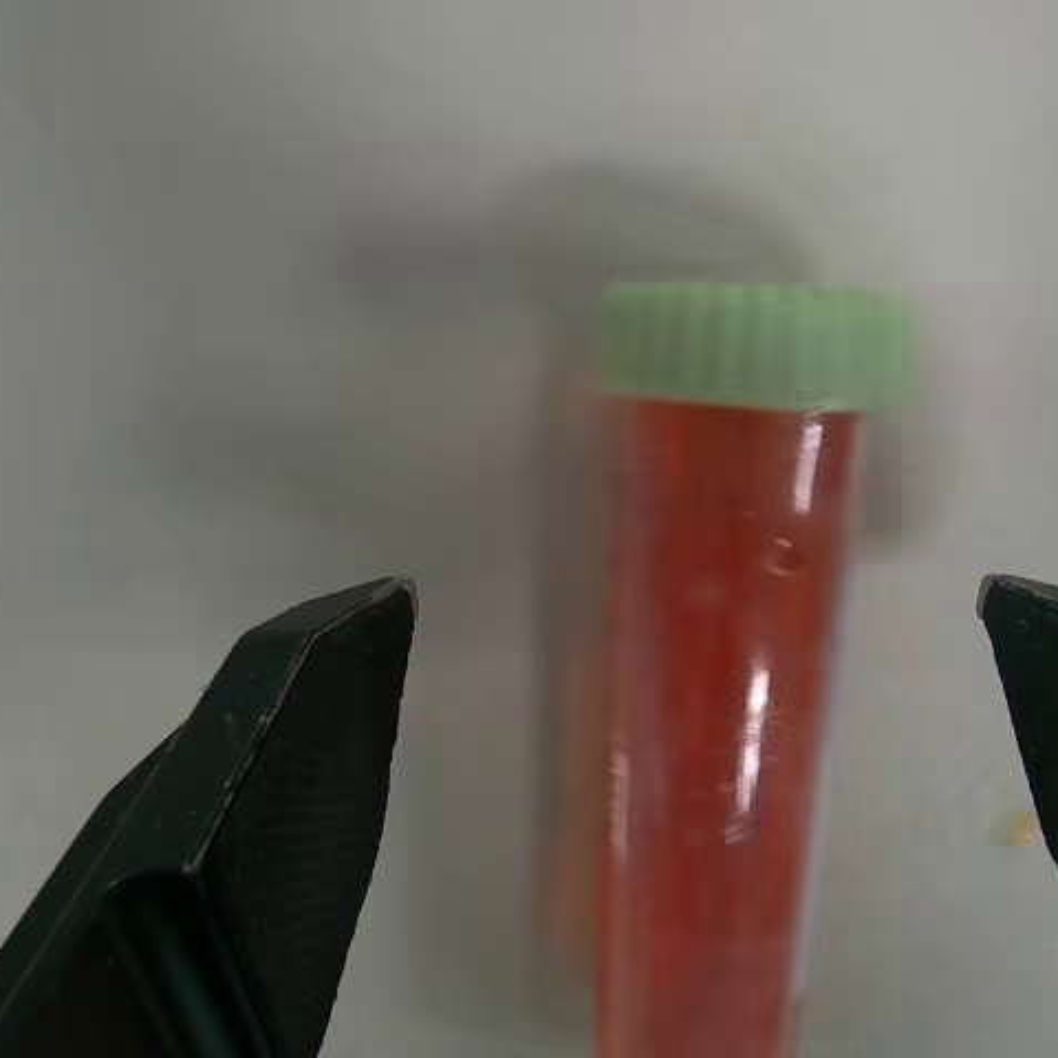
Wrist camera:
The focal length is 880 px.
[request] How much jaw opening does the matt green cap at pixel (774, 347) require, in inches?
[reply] Something like 0.5 in.
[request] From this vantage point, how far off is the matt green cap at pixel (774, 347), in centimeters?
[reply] The depth is 9.0 cm.
